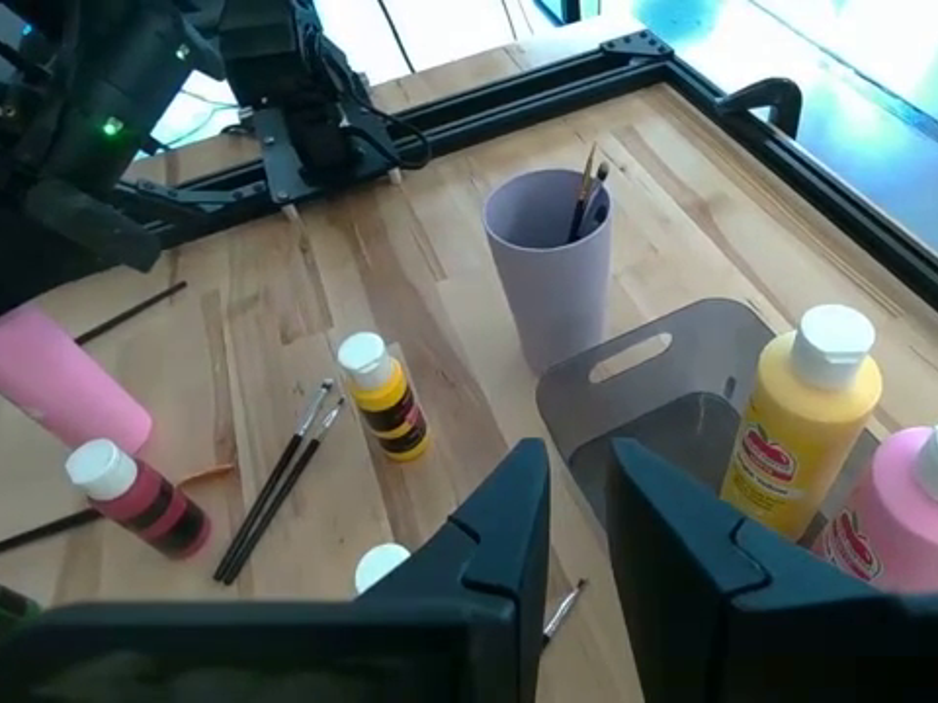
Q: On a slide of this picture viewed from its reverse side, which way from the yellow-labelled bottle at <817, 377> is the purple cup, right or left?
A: right
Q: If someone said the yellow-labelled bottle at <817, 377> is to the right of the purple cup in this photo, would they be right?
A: yes
